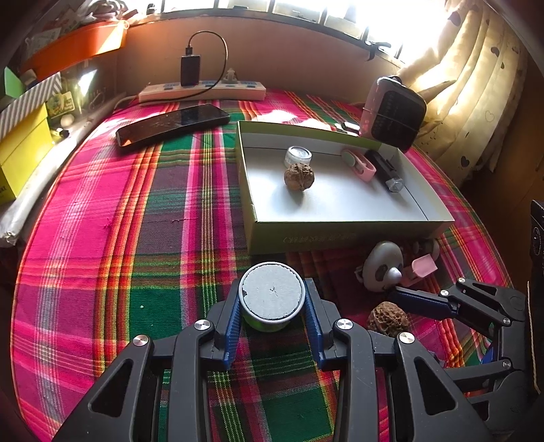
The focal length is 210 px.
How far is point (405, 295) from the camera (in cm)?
12.7
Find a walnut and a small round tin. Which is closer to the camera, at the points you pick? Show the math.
Walnut: pixel (298, 176), depth ≈ 18.2 cm
Small round tin: pixel (271, 298), depth ≈ 10.0 cm
Depths: 10.0 < 18.2
Closer to the camera: small round tin
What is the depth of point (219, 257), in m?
0.144
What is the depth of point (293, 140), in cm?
23.4
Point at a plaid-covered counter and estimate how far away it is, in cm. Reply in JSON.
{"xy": [102, 238], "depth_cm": 12.9}
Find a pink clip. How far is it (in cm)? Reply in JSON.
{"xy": [359, 164], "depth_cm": 23.7}
